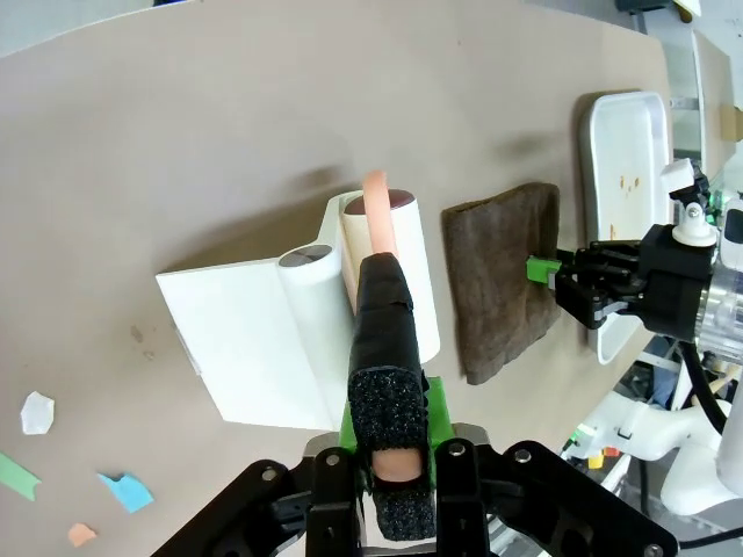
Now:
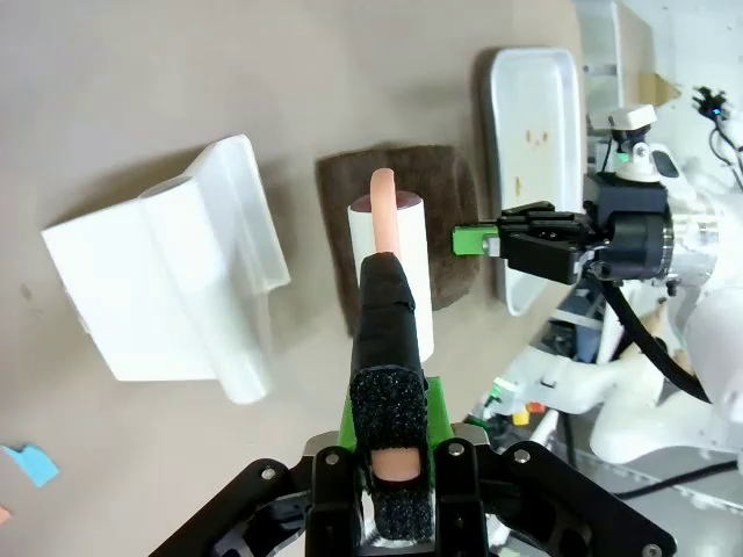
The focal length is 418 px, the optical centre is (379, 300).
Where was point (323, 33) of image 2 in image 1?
[434, 84]
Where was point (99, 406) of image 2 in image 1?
[202, 443]
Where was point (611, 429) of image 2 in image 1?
[683, 479]
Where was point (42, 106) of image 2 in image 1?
[156, 150]
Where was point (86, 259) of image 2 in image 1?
[205, 309]
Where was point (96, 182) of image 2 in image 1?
[214, 231]
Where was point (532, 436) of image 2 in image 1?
[604, 480]
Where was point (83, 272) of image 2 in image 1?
[200, 320]
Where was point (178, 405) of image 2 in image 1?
[280, 445]
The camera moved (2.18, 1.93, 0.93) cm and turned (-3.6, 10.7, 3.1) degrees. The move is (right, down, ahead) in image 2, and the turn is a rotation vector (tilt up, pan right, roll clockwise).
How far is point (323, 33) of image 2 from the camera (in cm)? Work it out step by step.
Match in image 1: (434, 84)
Lens distortion: too large to triangulate
Estimated depth ≈ 27.2 cm
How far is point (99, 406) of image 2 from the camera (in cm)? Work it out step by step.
Match in image 1: (202, 443)
Lens distortion: too large to triangulate
Estimated depth ≈ 21.8 cm
